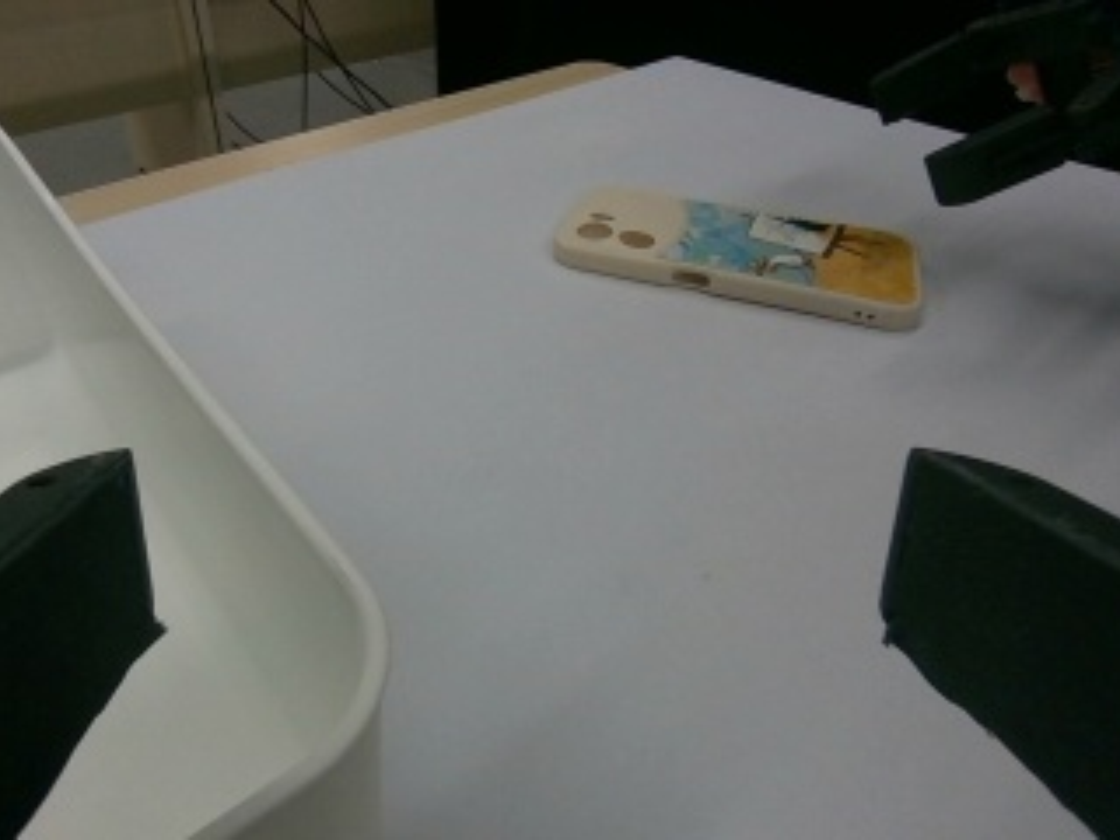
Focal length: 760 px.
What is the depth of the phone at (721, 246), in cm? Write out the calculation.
Real size ≈ 16.6 cm
Opposite edges: (569, 217), (919, 286)
Size in the image = √((919 − 569)² + (286 − 217)²) = 357 px
Distance from the camera = focal length × real size ÷ size in the image = 760 × 16.6 ÷ 357 = 35.3 cm
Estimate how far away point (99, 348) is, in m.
0.231
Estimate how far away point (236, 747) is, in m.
0.193
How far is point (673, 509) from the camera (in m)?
0.258
